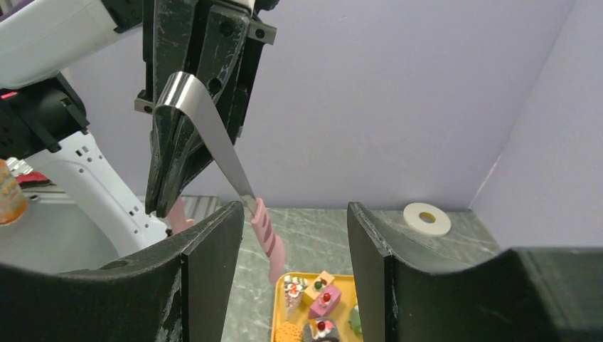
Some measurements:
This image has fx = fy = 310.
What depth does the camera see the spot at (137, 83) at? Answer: Along the camera's viewing axis, the spot at (137, 83) is 25.2 in out.
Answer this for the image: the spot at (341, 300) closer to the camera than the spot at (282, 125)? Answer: Yes.
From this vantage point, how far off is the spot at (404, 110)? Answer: The spot at (404, 110) sits 27.8 in from the camera.
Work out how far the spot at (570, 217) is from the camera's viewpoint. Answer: The spot at (570, 217) sits 23.4 in from the camera.
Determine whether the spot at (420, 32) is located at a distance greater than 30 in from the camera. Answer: No.
